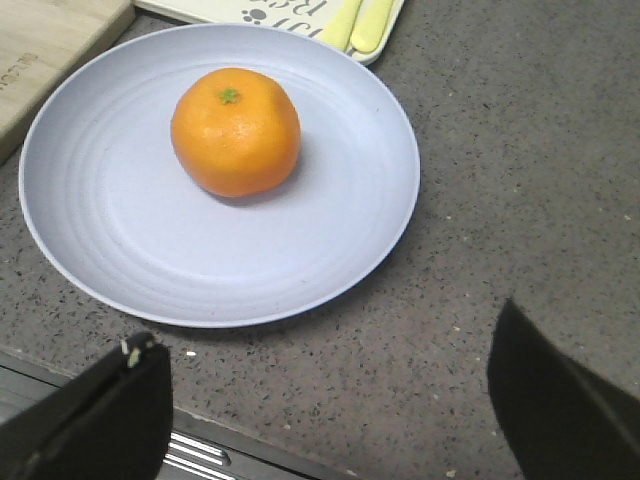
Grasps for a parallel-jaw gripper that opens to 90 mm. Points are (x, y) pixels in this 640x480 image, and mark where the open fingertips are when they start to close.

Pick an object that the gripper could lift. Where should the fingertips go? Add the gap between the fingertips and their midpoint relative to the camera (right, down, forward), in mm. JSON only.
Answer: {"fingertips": [[158, 142], [312, 135]], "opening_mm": 90, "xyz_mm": [-47, -53, 291]}

